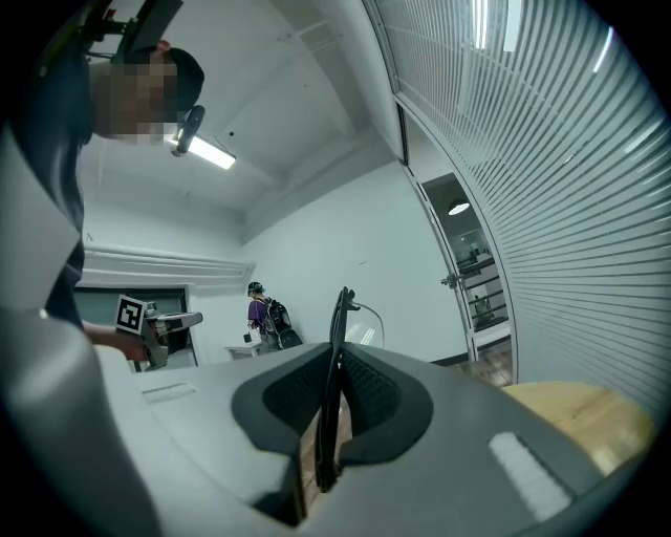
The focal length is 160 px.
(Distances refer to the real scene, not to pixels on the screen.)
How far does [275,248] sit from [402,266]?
1.91 metres

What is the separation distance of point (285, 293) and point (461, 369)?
2426mm

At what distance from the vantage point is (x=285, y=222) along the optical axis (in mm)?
2382

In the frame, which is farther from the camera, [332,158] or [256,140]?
[332,158]

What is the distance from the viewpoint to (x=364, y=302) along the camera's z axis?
182.7cm

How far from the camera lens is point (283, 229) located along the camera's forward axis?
7.851 feet

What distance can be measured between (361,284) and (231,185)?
2.71 meters

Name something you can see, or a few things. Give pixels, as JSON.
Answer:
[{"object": "glasses", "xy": [334, 387]}]

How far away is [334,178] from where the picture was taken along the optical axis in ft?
7.13

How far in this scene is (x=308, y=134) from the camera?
1.95 metres

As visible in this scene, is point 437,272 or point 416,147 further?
point 416,147

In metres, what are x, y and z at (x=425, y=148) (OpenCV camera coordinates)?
(1.168, -1.577, 1.693)

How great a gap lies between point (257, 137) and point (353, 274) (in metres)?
2.31

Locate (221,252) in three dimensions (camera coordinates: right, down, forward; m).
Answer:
(-2.091, -0.234, 2.463)

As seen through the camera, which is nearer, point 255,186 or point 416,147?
point 416,147

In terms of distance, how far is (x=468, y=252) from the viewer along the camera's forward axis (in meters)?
2.40

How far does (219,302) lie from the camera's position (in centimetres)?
223.6

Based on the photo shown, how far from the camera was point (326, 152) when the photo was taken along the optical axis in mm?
2230
